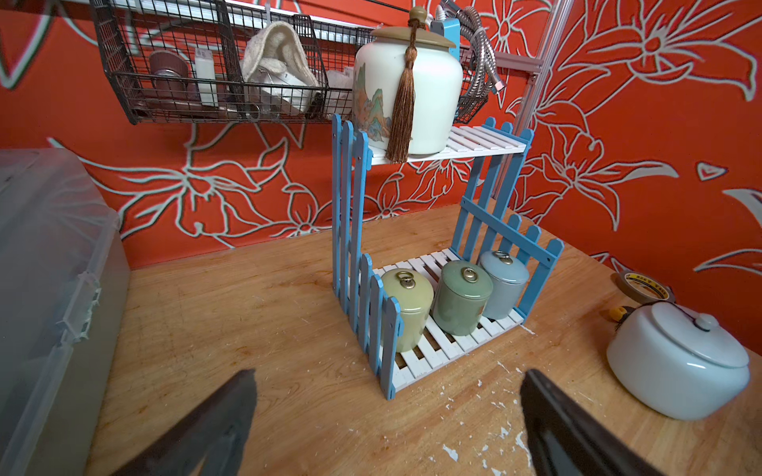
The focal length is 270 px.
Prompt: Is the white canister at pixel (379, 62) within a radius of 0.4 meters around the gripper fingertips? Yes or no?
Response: Yes.

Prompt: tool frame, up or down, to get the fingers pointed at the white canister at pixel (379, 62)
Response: Up.

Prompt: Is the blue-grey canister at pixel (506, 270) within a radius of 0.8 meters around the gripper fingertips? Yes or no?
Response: Yes.

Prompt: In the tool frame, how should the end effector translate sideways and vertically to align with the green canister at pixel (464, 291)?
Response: 0.115 meters right, 0.162 meters down.

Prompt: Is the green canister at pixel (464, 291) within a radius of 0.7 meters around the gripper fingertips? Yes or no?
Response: Yes.

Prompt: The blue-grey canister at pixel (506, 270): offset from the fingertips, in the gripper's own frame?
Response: 0.195 meters right, 0.160 meters down, 0.295 meters forward.

